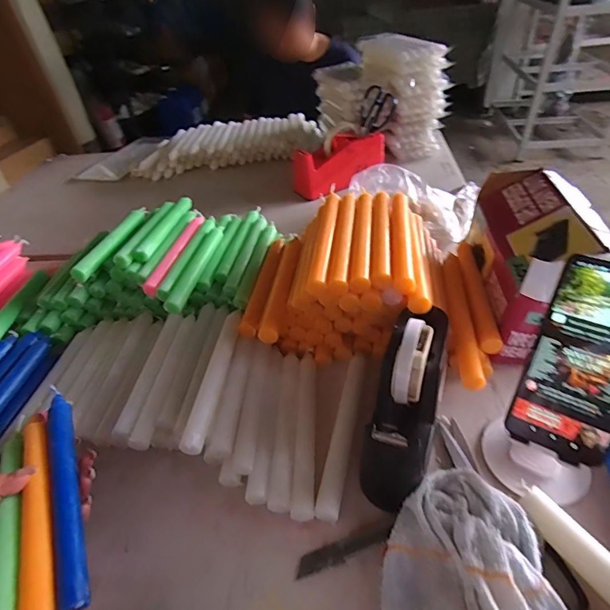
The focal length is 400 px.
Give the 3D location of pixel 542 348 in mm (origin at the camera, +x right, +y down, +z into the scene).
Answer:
(196, 36, 329)

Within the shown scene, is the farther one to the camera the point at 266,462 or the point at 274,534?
the point at 266,462

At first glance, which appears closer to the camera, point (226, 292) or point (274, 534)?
point (274, 534)

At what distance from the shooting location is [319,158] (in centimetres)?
88.8

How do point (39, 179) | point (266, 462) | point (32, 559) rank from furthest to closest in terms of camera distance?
point (39, 179)
point (266, 462)
point (32, 559)

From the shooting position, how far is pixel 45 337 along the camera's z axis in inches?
22.30

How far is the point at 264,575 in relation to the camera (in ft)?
1.135

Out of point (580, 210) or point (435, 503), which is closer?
point (435, 503)

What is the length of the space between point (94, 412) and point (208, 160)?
2.553ft

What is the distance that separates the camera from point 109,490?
0.412m

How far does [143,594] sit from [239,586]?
0.277 feet

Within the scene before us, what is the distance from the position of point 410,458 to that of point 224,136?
3.344 feet

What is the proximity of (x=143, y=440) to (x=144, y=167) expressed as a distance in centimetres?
85.1

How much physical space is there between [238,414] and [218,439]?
0.108 feet

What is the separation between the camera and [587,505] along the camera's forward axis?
0.363m

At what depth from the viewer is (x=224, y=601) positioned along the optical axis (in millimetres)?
336

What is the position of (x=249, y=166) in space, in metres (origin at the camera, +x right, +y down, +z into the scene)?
(-0.148, -0.369, 1.059)

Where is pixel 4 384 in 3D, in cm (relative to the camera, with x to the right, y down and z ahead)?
(-37.7, 10.0, 50.1)

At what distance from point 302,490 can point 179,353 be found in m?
0.231

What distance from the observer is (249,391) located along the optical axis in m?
0.458

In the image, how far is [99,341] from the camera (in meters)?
0.566

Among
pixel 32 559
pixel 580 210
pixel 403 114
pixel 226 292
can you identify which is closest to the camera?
pixel 32 559

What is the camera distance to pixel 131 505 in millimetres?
402
